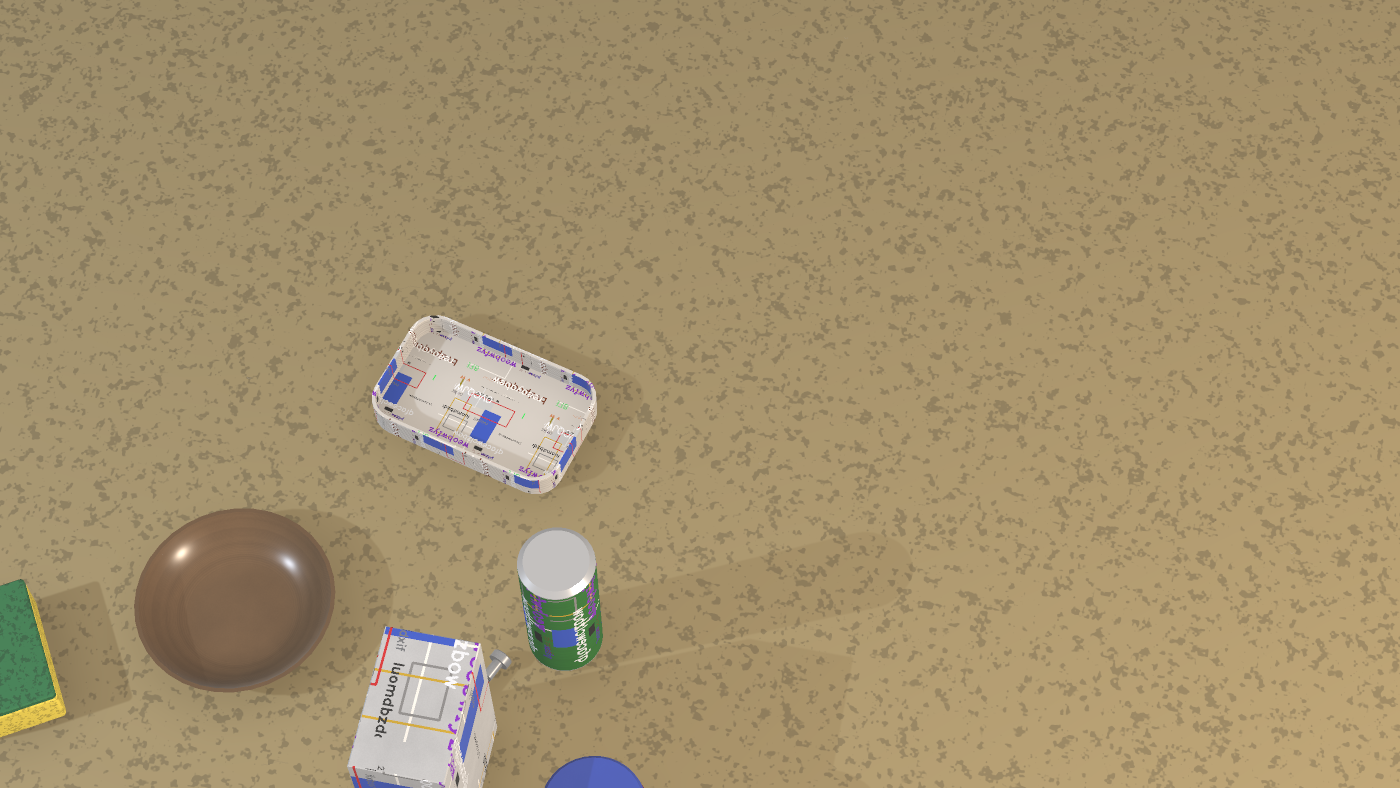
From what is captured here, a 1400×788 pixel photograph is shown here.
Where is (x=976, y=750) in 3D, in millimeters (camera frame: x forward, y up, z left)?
(1836, -249, -193)

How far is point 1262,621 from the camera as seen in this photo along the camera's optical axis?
6.172 ft

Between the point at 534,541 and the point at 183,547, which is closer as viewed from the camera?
the point at 534,541

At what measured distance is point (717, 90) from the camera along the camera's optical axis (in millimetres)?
2100

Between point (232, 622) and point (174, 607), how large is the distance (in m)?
0.043

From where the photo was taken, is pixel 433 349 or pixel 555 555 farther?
pixel 433 349

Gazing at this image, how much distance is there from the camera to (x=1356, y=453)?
1.944m

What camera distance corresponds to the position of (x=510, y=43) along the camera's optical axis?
6.963ft

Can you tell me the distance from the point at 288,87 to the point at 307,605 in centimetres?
45.7

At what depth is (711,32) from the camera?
2.127m

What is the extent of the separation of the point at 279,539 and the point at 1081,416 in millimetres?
598

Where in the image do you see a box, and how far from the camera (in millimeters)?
[424,715], 1687 millimeters

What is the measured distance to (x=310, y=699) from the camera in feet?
6.090

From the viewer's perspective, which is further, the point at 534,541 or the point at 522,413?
the point at 522,413

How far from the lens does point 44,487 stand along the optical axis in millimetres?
1936

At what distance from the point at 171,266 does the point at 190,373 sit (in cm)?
9.7

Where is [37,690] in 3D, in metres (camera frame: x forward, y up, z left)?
(1.818, -0.205, 0.458)

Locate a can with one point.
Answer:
[560,598]

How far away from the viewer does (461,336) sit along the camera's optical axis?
1.987 metres
